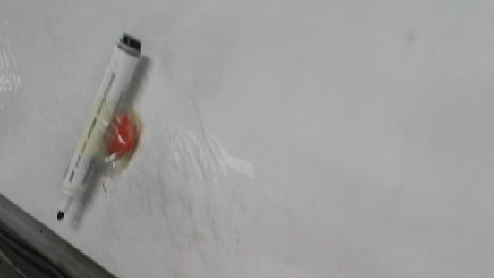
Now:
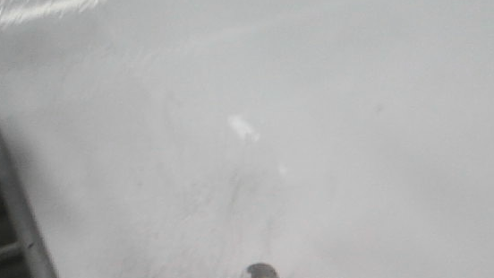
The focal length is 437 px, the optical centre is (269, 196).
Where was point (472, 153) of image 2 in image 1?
out of view
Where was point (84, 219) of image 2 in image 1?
[27, 159]
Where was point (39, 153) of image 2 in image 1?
out of view
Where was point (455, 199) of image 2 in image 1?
out of view
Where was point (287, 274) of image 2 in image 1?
[191, 91]
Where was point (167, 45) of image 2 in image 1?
out of view
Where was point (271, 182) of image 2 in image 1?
[151, 32]
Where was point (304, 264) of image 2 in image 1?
[200, 74]
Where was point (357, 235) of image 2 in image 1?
[226, 26]
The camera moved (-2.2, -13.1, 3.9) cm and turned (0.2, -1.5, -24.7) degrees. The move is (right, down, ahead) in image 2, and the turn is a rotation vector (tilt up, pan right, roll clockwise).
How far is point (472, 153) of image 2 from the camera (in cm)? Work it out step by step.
In image 1: out of view, so can't triangulate
Depth ~ 22.8 cm
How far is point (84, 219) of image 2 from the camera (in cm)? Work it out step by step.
In image 1: (27, 159)
Lens distortion: small
Without the rotation = (27, 159) rotated by (-0.2, 1.5, 24.7) degrees = (78, 67)
Disparity in y = 67 - 219 = -152 px
Pixels from centre = 67 - 196 = -129 px
Depth = (focal length * move down - pixels from centre * move ahead) / disparity = (437 * (-13.1) - (-129) * 3.9) / (-152) = (-5724.7 - (-503.1)) / (-152) = -5221.6 / (-152) = 34.4 cm
